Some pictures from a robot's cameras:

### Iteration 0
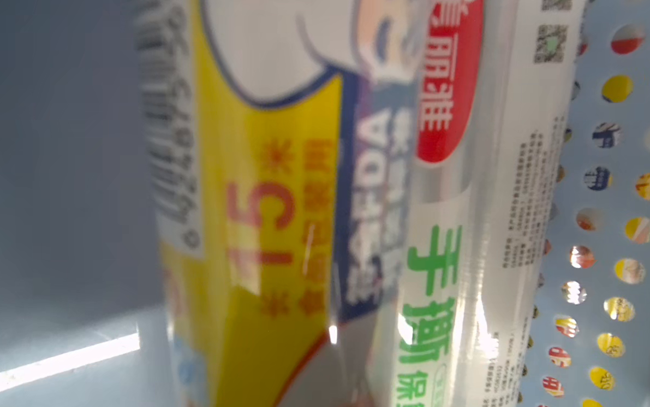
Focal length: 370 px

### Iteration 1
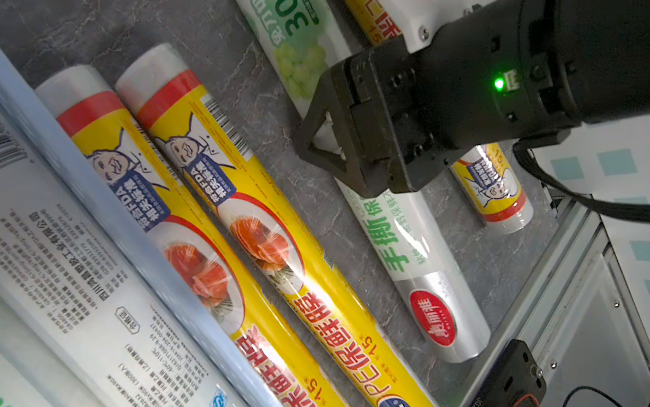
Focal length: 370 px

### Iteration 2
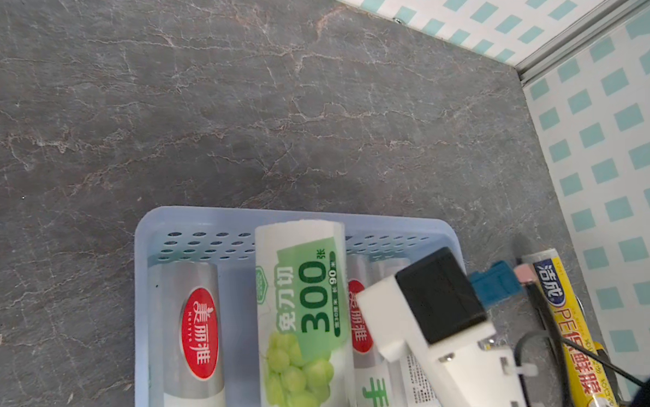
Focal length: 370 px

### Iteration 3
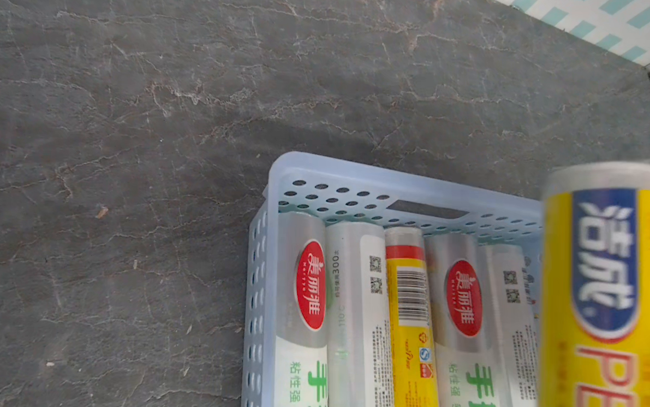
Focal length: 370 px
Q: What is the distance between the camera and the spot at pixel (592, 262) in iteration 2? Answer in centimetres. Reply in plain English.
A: It's about 64.6 cm away.
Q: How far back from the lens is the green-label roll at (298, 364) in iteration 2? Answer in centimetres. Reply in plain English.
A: 15.5 cm from the camera.
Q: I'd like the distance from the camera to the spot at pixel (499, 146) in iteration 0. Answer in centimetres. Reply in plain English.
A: Looks like 13.0 cm.
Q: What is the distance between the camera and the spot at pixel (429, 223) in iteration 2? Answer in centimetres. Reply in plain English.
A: 31.1 cm from the camera.
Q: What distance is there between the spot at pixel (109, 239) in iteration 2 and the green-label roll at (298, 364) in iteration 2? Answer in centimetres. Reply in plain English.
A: Just about 17.9 cm.
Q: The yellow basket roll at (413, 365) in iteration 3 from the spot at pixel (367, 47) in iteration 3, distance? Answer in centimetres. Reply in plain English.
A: Best guess: 28.4 cm.
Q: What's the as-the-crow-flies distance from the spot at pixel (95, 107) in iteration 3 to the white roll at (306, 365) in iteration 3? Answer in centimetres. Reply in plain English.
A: Roughly 22.1 cm.
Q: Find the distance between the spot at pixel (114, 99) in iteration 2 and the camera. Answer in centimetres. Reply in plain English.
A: 28.8 cm or so.
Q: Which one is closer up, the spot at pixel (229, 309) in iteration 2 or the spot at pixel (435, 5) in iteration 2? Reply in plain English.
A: It looks like the spot at pixel (229, 309) in iteration 2 is nearer.
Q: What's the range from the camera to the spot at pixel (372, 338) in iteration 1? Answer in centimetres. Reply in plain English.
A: Its depth is about 24.2 cm.
